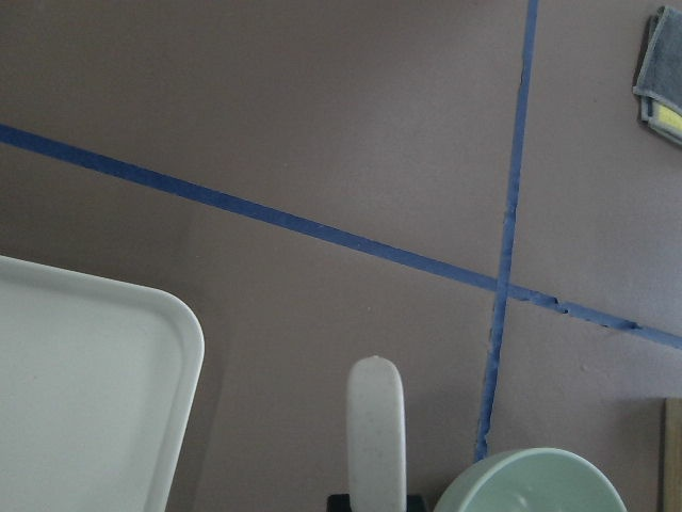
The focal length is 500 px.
**The point at (91, 125) — depth?**
28.3 cm

**Quick one: depth of the point at (651, 147)?**
44.1 cm

**does the point at (659, 254) exceed 90 cm in distance from the camera**
No

**Distance, the point at (214, 371) to the point at (610, 352)?**
29.6 cm

**What's the as-the-crow-flies distance from the point at (457, 475) to the point at (651, 147)?**
33.6 cm

**Is the point at (610, 352) nearer than 70 cm to the camera or not?**
Yes

**what is distance of the point at (457, 475) to the camera**
31.9 cm

**Which is the closer of the two, the point at (514, 319) or the point at (214, 371)?**
The point at (214, 371)

